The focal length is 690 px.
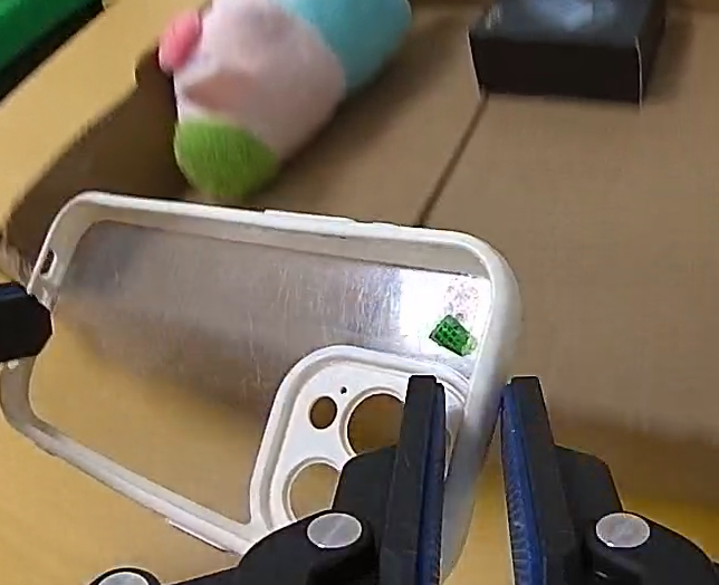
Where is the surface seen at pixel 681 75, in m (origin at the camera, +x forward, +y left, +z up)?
(0.353, -0.186, 0.125)

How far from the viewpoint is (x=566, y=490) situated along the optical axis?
9.0cm

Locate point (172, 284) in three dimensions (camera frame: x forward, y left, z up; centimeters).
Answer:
(18.1, 5.1, 0.1)

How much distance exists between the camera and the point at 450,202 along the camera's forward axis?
342mm

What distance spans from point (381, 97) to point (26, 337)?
0.971ft

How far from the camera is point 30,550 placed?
285 millimetres

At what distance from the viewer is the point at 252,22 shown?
34.3 centimetres

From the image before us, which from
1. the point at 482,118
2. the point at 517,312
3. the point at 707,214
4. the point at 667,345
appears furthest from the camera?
the point at 482,118

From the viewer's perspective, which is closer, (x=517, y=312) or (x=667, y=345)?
(x=517, y=312)

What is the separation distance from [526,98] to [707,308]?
7.08 inches

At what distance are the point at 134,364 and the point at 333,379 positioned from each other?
0.066m

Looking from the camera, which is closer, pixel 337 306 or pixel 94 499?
pixel 337 306

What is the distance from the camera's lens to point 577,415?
16.5cm

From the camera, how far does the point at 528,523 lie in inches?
3.29

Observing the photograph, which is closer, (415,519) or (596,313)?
(415,519)

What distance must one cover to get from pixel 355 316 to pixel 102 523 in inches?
8.10

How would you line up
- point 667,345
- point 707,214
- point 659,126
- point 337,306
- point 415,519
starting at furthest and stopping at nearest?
point 659,126 → point 707,214 → point 667,345 → point 337,306 → point 415,519

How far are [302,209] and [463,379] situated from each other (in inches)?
9.91

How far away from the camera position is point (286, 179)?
0.391 metres

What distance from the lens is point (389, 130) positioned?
1.298 ft

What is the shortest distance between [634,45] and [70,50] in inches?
25.07

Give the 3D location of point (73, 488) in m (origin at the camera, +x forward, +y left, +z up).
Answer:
(0.303, 0.140, -0.096)

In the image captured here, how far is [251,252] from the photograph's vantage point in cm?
17.0
